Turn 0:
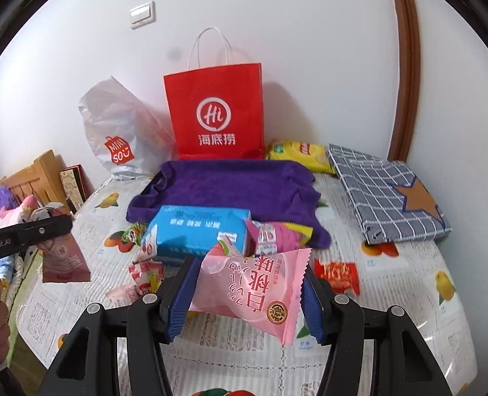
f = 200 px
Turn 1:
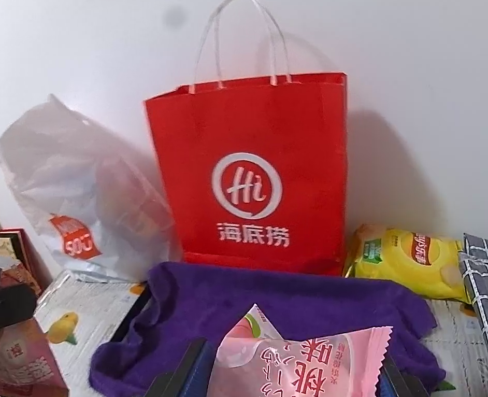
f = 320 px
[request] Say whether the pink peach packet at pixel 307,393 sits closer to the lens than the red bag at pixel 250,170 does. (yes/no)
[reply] Yes.
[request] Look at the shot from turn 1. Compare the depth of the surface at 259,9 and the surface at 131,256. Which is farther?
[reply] The surface at 131,256.
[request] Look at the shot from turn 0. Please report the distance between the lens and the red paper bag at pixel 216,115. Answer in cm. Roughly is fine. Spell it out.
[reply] Forty-four centimetres.
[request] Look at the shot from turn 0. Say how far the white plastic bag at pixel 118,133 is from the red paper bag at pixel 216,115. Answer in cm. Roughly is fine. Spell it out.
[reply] Twenty-six centimetres.
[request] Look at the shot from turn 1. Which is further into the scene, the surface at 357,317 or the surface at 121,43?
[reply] The surface at 121,43.
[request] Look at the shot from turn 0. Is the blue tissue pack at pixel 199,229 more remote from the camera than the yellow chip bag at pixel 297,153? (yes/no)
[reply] No.
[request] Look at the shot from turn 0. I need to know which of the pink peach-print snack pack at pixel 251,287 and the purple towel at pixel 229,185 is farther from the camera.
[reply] The purple towel.
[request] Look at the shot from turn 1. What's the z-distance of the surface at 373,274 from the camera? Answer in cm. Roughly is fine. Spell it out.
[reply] Thirty-seven centimetres.
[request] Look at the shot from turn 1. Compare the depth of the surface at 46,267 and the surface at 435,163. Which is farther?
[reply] The surface at 46,267.
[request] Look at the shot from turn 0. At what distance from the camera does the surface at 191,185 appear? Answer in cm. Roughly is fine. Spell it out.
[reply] Forty-seven centimetres.
